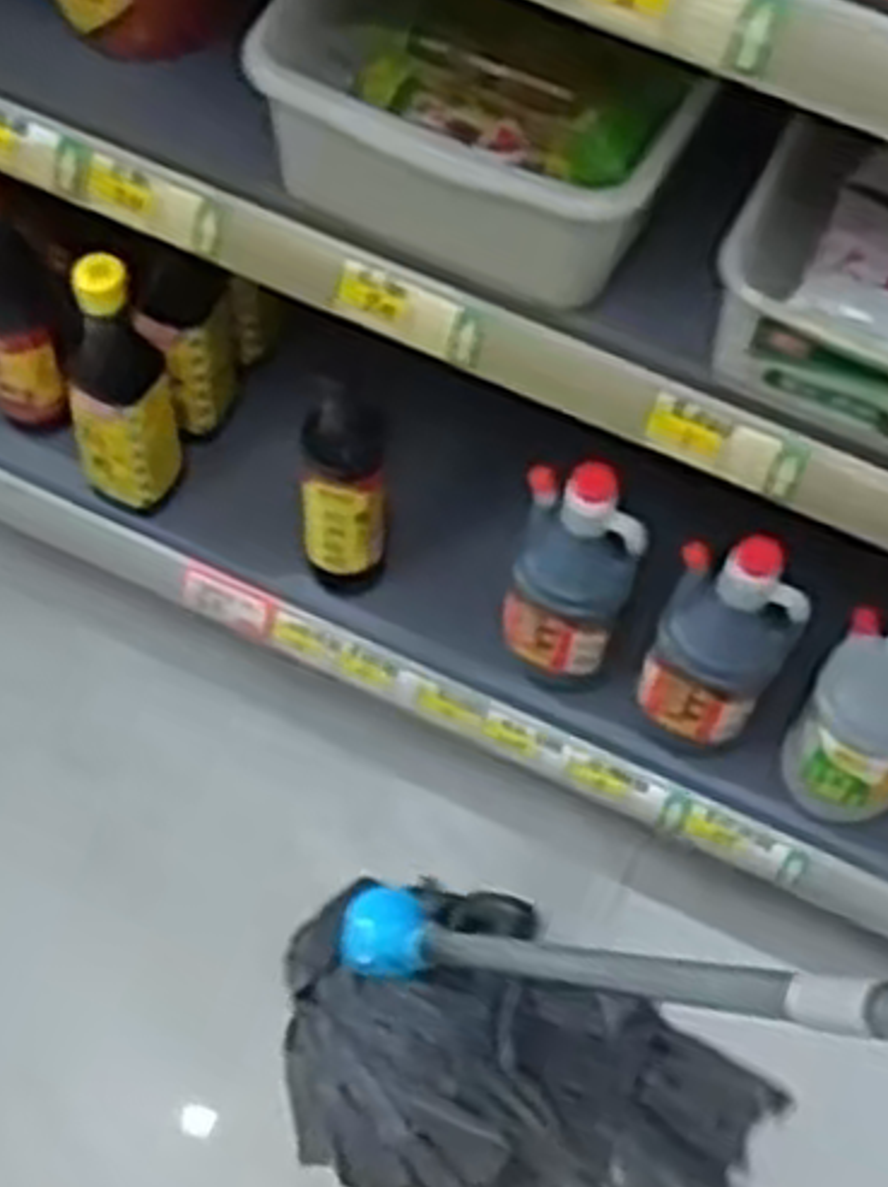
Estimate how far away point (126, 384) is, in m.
1.170
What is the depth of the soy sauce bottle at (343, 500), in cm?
118.8
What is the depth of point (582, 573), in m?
1.112
